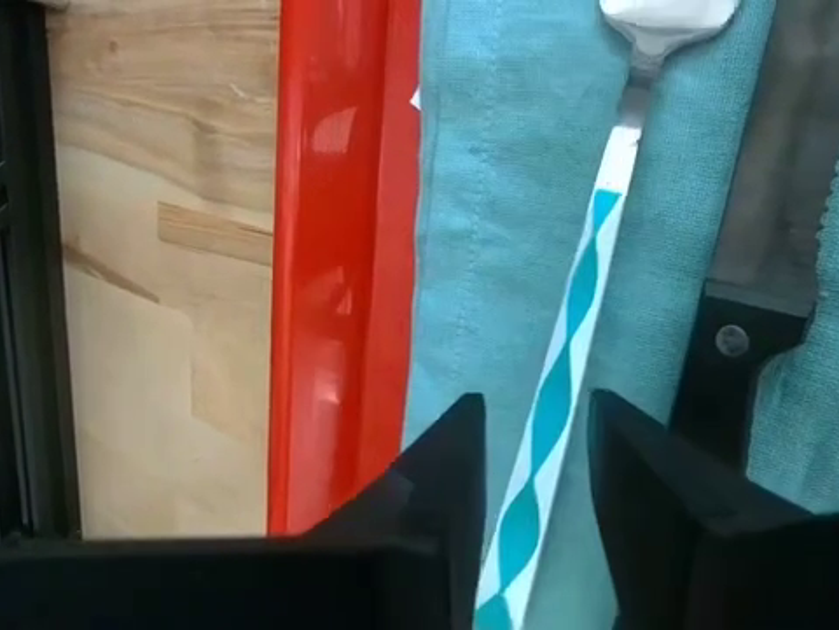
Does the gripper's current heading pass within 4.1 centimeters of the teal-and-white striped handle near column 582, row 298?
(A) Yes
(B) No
A
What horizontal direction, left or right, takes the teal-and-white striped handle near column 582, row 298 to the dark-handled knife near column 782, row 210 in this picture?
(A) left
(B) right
B
